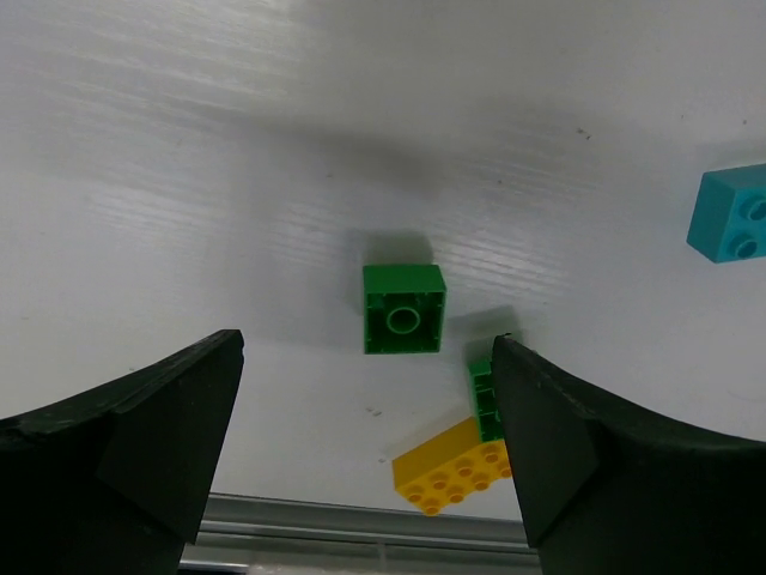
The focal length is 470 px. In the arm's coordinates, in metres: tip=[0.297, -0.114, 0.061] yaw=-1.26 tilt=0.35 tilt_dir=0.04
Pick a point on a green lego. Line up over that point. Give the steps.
Green lego: at (405, 296)
Going straight down, the gripper lands at: (358, 281)
Offset right in the image ~ 0.018 m
Offset up in the image ~ -0.006 m
Image right, in the arm's axes = (cos(yaw), sin(yaw)) = (cos(-1.26), sin(-1.26)) = (0.306, -0.952)
Image up, in the arm's axes = (-sin(yaw), cos(yaw)) = (0.952, 0.306)
Move = offset right * image right + offset up * image up = 0.018 * (0.306, -0.952) + (-0.006) * (0.952, 0.306) = (0.000, -0.019) m
Goal = tip + move = (0.297, -0.114) + (0.000, -0.019) = (0.297, -0.133) m
Length of the move = sqrt(0.000**2 + (-0.019)**2) = 0.019 m
Lined up before the move (within 0.02 m)? 0.019 < 0.02, so yes
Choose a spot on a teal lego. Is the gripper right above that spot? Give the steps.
Teal lego: at (727, 230)
Going straight down, the gripper lands at: (358, 281)
Offset right in the image ~ 0.141 m
Offset up in the image ~ 0.020 m
Image right, in the arm's axes = (cos(yaw), sin(yaw)) = (cos(-1.26), sin(-1.26)) = (0.306, -0.952)
Image up, in the arm's axes = (-sin(yaw), cos(yaw)) = (0.952, 0.306)
Move = offset right * image right + offset up * image up = 0.141 * (0.306, -0.952) + 0.020 * (0.952, 0.306) = (0.062, -0.128) m
Goal = tip + move = (0.297, -0.114) + (0.062, -0.128) = (0.359, -0.242) m
Length of the move = sqrt(0.062**2 + (-0.128)**2) = 0.142 m
Lined up (within 0.02 m)? 0.142 >= 0.02, so no
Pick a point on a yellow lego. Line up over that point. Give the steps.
Yellow lego: at (453, 466)
Going straight down, the gripper lands at: (358, 281)
Offset right in the image ~ 0.046 m
Offset up in the image ~ -0.111 m
Image right, in the arm's axes = (cos(yaw), sin(yaw)) = (cos(-1.26), sin(-1.26)) = (0.306, -0.952)
Image up, in the arm's axes = (-sin(yaw), cos(yaw)) = (0.952, 0.306)
Move = offset right * image right + offset up * image up = 0.046 * (0.306, -0.952) + (-0.111) * (0.952, 0.306) = (-0.092, -0.078) m
Goal = tip + move = (0.297, -0.114) + (-0.092, -0.078) = (0.205, -0.192) m
Length of the move = sqrt((-0.092)**2 + (-0.078)**2) = 0.121 m
Lined up before the move (within 0.02 m)? 0.121 >= 0.02, so no
